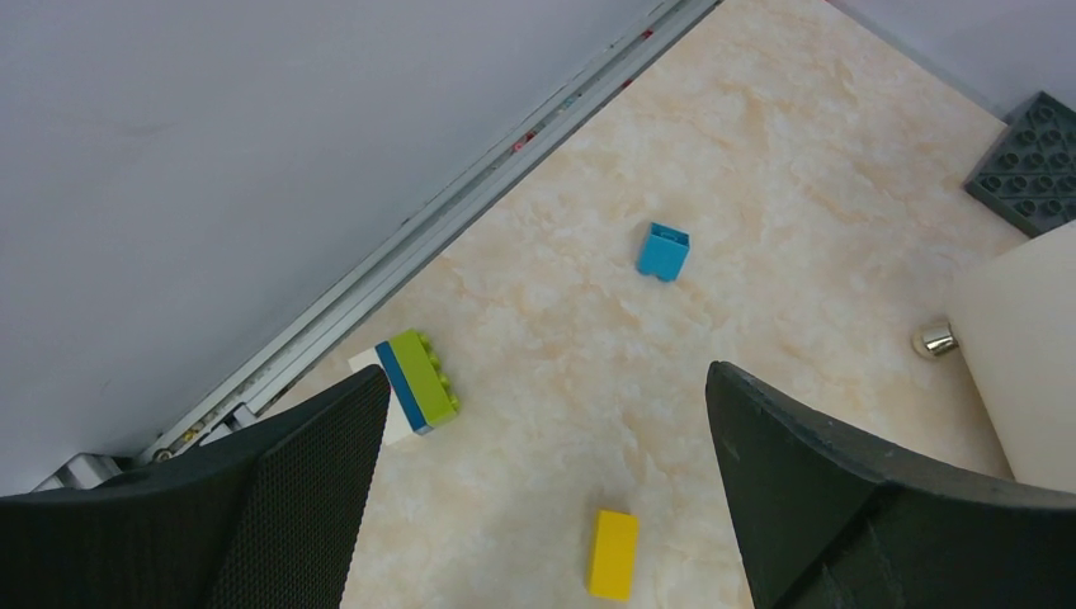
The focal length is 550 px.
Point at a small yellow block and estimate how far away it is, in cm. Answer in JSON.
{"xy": [618, 525], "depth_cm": 34.4}
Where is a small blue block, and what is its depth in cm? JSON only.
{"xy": [666, 246], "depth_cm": 40.0}
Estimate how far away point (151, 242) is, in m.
0.287
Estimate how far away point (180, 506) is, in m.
0.065
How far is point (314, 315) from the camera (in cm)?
44.4
